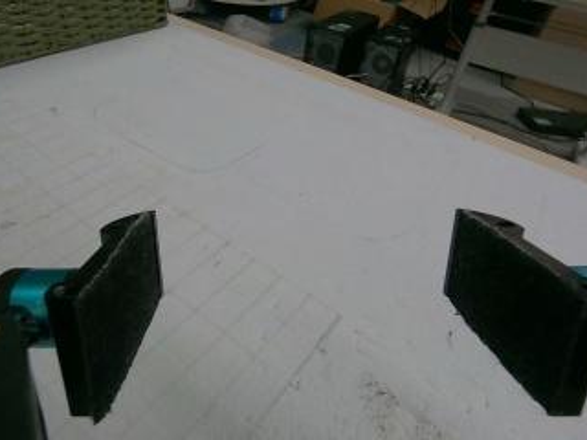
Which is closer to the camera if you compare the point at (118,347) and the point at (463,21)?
the point at (118,347)
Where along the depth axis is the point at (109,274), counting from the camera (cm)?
7.3 cm
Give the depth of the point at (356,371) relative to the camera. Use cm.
19.0 cm
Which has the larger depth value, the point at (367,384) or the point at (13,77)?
the point at (13,77)
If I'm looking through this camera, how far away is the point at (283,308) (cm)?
21.0 cm
